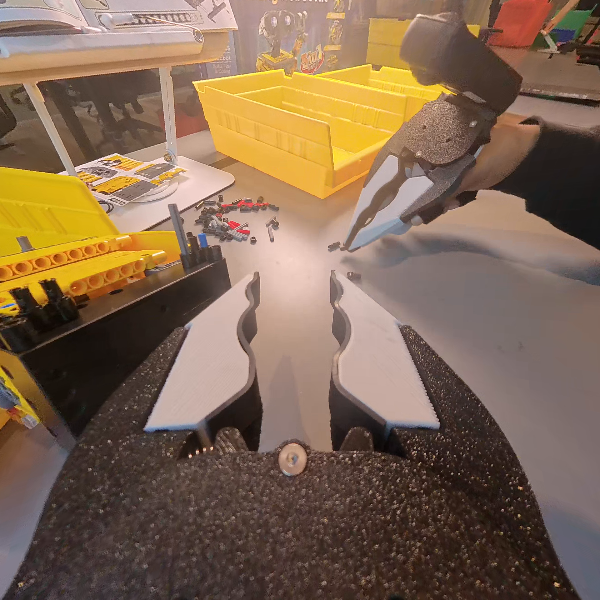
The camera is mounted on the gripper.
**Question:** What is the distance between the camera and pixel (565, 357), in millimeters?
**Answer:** ~222 millimeters

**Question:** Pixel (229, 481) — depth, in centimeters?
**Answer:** ~4.9 centimeters

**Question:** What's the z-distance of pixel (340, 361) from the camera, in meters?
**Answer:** ~0.080 meters

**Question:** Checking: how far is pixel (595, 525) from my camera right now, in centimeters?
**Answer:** ~14.9 centimeters

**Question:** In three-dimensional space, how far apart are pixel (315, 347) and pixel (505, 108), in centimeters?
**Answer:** ~26.2 centimeters

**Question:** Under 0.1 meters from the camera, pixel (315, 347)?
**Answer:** no

